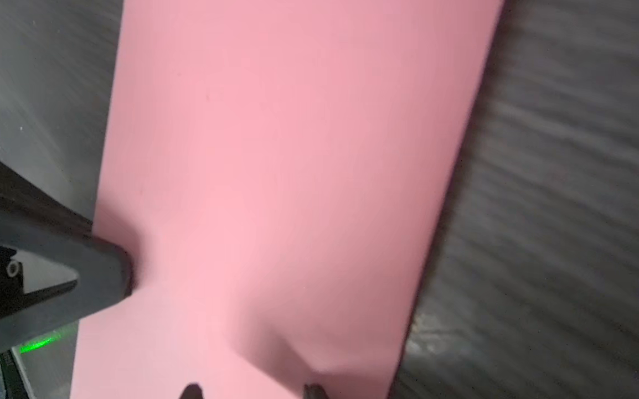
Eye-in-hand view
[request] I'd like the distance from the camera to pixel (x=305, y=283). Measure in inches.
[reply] Roughly 3.6 in.
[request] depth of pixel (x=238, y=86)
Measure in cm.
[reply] It's about 8.9 cm away.
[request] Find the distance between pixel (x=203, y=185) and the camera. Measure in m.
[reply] It's about 0.099 m away.
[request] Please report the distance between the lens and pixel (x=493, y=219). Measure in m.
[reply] The camera is 0.070 m from pixel (x=493, y=219).
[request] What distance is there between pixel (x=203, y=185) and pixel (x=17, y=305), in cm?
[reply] Estimated: 7.2 cm.
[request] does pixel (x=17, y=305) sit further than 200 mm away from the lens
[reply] No
